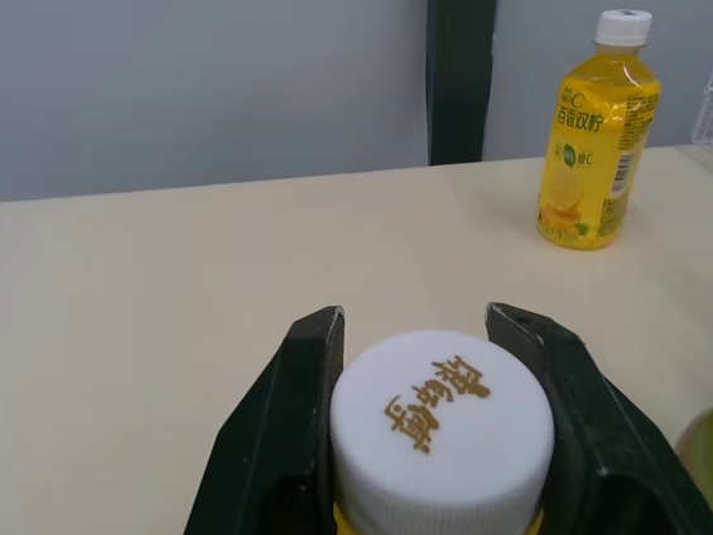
Which of the two, the white cap seen at [442, 429] or the small yellow bottle seen at [595, 129], is further from the camera? Answer in JSON.
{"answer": "small yellow bottle"}
How much greater is the camera distance to pixel [513, 327] than to pixel [479, 434]? Answer in inches. Answer in JSON.
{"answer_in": 0.8}
How far apart, point to point, are pixel [223, 466] and the small yellow bottle seen at [595, 129]? Answer in inches. Answer in JSON.
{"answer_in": 12.9}
Pixel [494, 133] is further than pixel [444, 430] by how much? Answer in inches. Answer in JSON.
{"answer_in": 23.4}
Between pixel [546, 474] and pixel [419, 310], which is further from where the shot was taken? Answer in JSON.
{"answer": "pixel [419, 310]"}
distance camera pixel [223, 466]
Answer in inches. Answer in JSON.
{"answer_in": 2.3}
